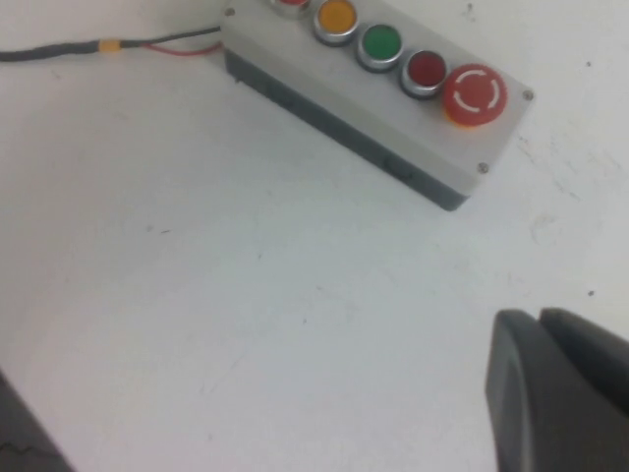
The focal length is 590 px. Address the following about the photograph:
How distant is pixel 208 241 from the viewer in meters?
0.42

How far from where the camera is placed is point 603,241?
430mm

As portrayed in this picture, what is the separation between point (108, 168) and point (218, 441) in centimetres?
20.3

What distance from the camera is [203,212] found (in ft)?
1.38

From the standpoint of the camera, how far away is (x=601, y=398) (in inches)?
3.07

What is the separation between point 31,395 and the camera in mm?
383

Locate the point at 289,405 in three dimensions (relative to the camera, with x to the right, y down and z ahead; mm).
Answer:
(-11, 107, 389)

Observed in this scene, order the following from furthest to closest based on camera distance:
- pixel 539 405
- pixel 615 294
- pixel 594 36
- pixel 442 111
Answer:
pixel 594 36
pixel 615 294
pixel 442 111
pixel 539 405

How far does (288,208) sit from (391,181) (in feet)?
0.26

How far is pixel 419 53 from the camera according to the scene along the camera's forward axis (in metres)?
0.38

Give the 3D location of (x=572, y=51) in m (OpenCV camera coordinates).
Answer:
(0.207, -0.149, 0.467)

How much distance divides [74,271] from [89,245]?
0.02 metres

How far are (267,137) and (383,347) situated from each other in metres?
0.17

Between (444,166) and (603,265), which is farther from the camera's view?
(603,265)

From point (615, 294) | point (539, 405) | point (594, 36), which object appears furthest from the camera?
point (594, 36)

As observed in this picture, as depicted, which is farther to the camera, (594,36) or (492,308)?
(594,36)

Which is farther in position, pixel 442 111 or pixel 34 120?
pixel 34 120

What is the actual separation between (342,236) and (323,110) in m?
0.09

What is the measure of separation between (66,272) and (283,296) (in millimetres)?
148

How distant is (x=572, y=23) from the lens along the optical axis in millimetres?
473

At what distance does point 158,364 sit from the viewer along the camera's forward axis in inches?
15.42

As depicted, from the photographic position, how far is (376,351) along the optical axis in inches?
15.79

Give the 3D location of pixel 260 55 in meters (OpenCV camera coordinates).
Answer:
(-0.030, -0.124, 0.395)
